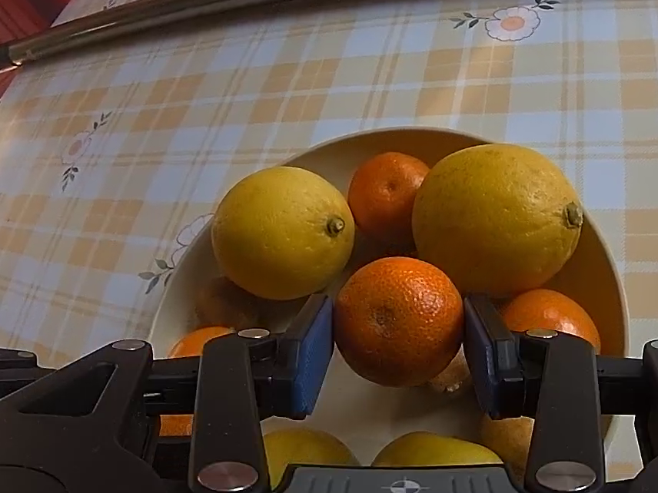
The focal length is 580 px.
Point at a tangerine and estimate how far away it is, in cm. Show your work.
Pixel: (396, 311)
Edges: (398, 257), (398, 386)
Span in the image = 386 - 257 = 129 px
Actual span ~ 3.2 cm
Distance = focal length * actual span / span in the image = 580 * 3.2 / 129 = 14.4 cm
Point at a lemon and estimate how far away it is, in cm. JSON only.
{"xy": [417, 446], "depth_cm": 15.9}
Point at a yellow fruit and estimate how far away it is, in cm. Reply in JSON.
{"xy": [280, 228], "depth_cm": 21.0}
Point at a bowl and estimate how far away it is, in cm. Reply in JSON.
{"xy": [362, 411], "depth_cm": 20.8}
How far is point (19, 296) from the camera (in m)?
0.315
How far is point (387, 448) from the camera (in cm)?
16.5
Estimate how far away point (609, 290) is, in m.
0.184
